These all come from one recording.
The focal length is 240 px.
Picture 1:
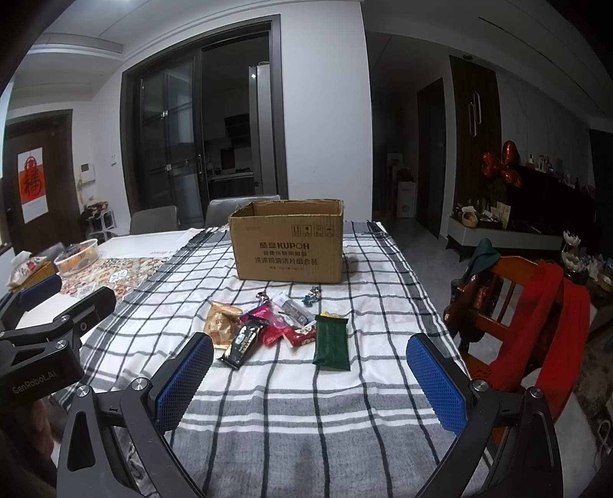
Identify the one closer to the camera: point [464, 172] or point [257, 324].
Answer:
point [257, 324]
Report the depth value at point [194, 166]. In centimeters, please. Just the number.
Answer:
164.7
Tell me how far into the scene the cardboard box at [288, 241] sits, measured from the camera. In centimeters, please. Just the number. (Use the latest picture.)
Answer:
46.3
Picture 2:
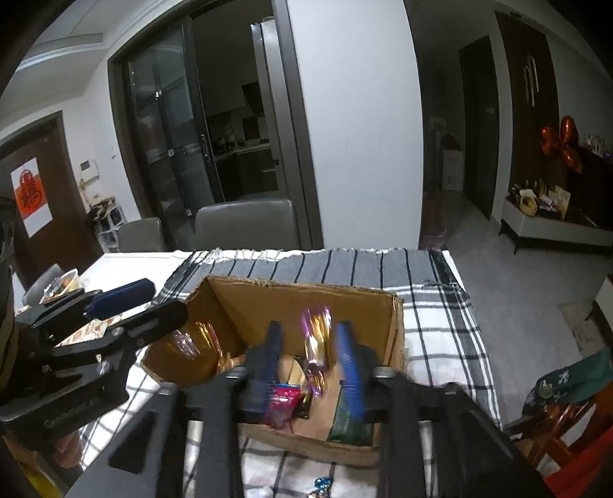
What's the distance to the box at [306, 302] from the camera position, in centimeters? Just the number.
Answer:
25.0
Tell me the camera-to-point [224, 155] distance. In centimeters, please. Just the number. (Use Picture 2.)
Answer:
312.3
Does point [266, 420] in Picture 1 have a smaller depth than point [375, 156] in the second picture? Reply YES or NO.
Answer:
YES.
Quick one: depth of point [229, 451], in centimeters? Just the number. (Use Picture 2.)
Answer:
4.3
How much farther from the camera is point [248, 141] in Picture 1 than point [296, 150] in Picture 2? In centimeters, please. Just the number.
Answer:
224.0
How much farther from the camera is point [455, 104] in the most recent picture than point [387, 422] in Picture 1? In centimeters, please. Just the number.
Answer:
197.3
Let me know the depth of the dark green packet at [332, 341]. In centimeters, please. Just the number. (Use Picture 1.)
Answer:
32.1
